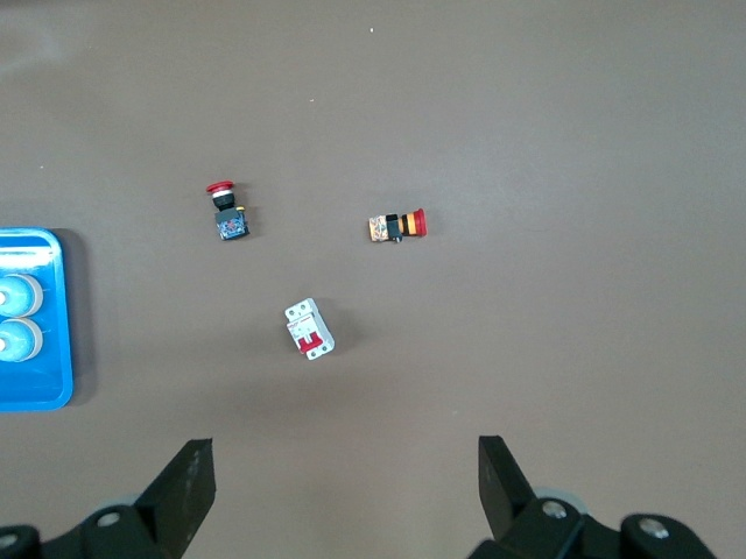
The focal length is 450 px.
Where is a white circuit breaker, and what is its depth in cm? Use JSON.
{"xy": [309, 331], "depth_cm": 59.2}
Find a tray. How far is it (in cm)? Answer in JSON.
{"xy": [47, 391], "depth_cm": 66.1}
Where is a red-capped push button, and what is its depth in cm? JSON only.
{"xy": [229, 211], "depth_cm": 61.9}
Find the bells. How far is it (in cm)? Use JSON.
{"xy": [15, 316], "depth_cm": 64.3}
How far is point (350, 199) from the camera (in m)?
0.643
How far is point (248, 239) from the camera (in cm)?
65.0
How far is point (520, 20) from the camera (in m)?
0.619
